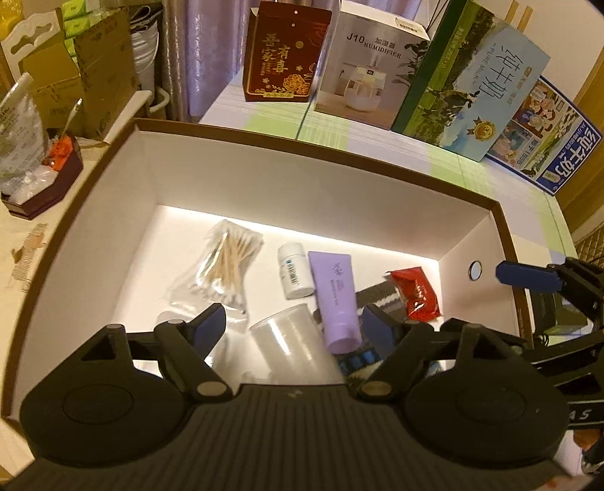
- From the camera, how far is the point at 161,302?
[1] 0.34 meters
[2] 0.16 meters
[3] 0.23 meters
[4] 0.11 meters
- [3] 0.23 meters
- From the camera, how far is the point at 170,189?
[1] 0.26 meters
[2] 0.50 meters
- [1] 0.26 meters
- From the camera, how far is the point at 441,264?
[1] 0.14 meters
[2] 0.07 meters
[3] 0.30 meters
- [3] 0.30 meters
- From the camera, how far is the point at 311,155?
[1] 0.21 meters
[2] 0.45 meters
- [1] 0.21 meters
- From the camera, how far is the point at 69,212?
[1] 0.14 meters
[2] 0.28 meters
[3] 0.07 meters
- [1] 0.14 meters
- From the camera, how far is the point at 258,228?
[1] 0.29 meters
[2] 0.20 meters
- [1] 0.29 meters
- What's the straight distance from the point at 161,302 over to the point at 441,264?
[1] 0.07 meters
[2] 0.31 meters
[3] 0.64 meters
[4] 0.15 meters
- [2] 0.31 meters
